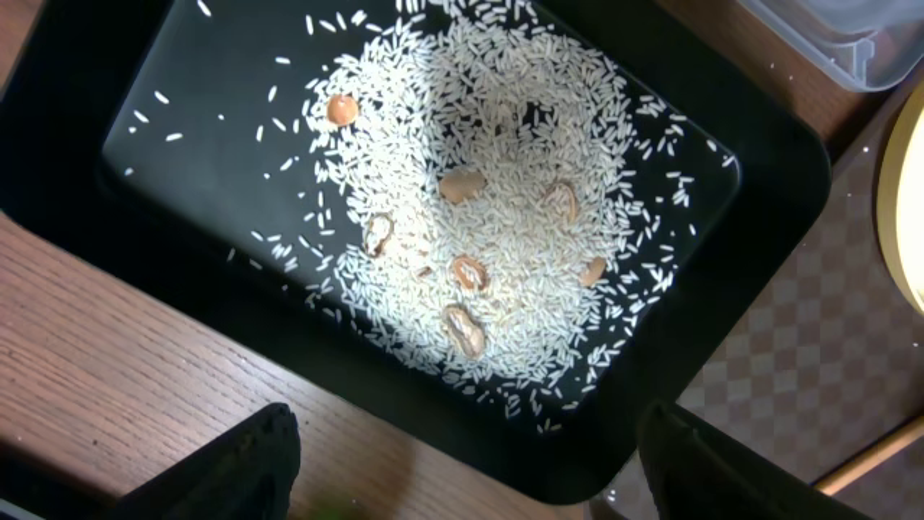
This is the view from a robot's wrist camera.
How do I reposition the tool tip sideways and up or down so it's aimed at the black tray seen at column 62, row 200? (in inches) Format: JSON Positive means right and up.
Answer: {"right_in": -6.1, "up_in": 0.6}
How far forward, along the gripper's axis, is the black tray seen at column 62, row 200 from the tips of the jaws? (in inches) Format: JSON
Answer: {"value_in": 4.0}
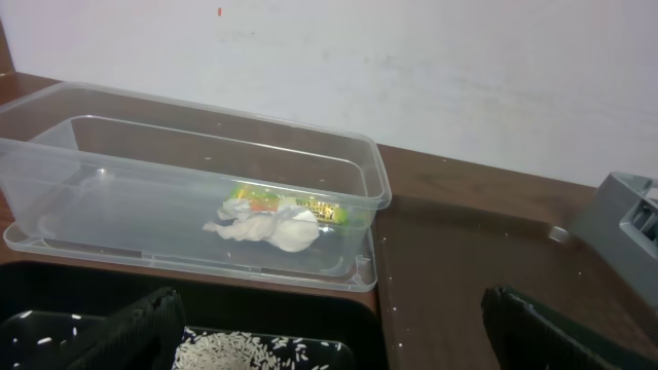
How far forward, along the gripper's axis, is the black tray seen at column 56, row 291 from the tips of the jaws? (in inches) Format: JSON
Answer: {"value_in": 4.1}
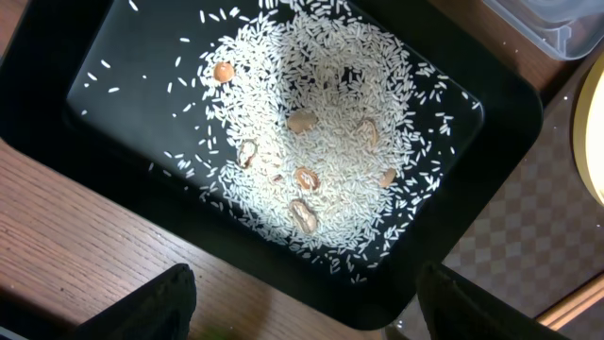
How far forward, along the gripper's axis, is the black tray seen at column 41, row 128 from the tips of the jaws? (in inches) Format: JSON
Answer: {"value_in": 4.0}
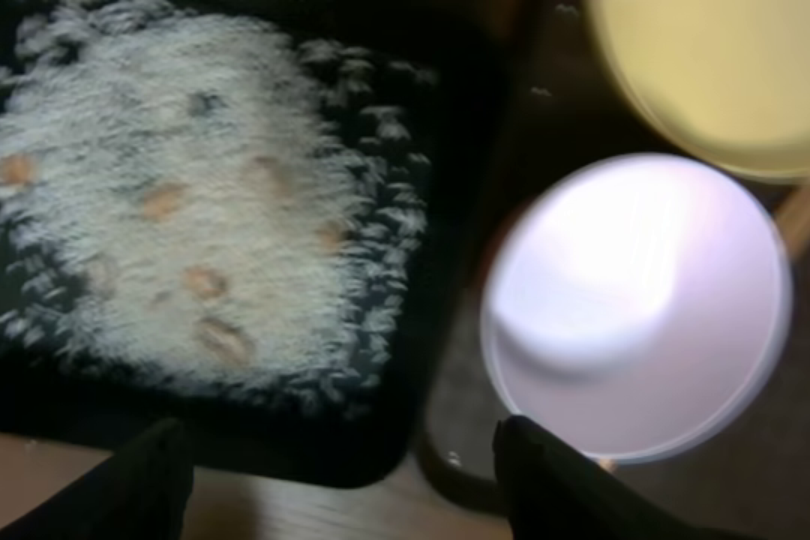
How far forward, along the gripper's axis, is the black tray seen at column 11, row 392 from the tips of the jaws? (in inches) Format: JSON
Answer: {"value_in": 3.5}
